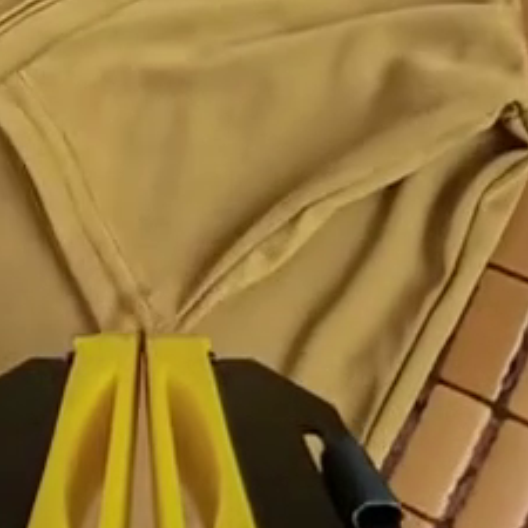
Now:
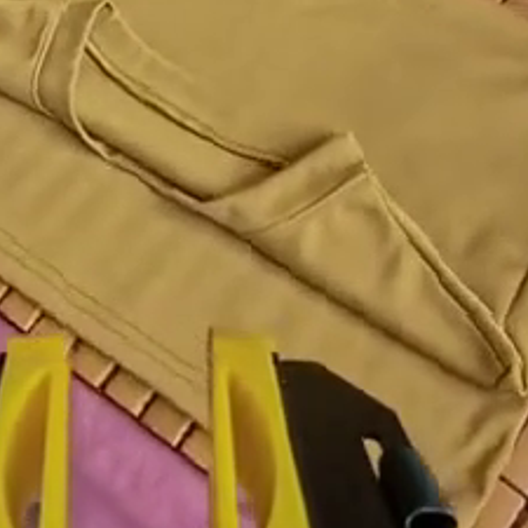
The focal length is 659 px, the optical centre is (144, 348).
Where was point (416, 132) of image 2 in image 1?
[198, 232]
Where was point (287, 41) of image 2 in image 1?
[32, 131]
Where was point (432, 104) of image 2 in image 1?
[221, 176]
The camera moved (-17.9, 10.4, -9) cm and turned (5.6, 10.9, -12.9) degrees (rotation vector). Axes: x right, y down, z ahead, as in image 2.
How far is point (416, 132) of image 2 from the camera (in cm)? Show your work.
In image 1: (198, 232)
Lens distortion: too large to triangulate
Depth ≈ 35.1 cm
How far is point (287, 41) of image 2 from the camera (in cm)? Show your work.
In image 1: (32, 131)
Lens distortion: too large to triangulate
Depth ≈ 38.5 cm
